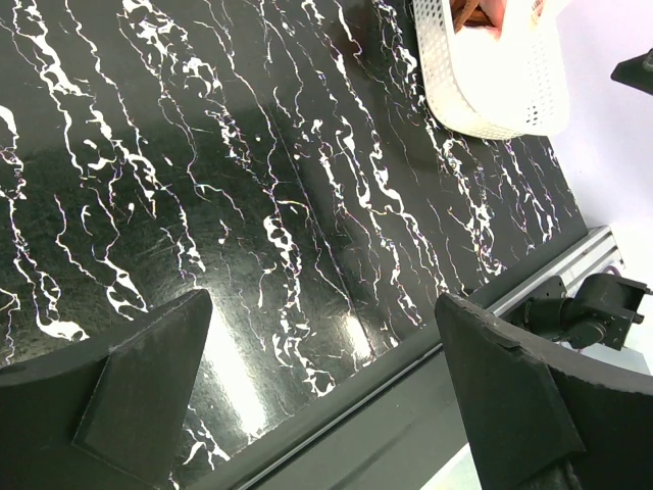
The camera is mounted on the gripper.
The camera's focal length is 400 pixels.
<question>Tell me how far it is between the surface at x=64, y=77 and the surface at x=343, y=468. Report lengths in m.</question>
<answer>Approximately 0.48 m</answer>
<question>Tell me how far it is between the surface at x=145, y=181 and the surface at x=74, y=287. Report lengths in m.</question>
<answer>Approximately 0.12 m</answer>
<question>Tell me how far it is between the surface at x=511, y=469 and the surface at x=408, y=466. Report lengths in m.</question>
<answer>Approximately 0.43 m</answer>
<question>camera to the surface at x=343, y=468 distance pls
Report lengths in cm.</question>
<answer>Approximately 43 cm</answer>
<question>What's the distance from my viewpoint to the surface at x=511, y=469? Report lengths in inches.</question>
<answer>Approximately 4 in</answer>
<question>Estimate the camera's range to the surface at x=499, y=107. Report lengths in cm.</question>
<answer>Approximately 60 cm</answer>
